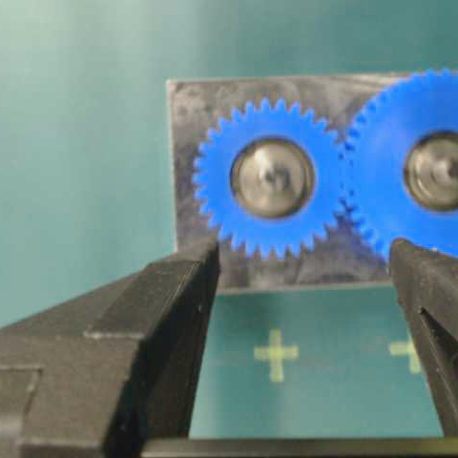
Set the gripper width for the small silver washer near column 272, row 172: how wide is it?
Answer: ~3.4 centimeters
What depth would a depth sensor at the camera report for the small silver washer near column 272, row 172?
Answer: ~23.9 centimeters
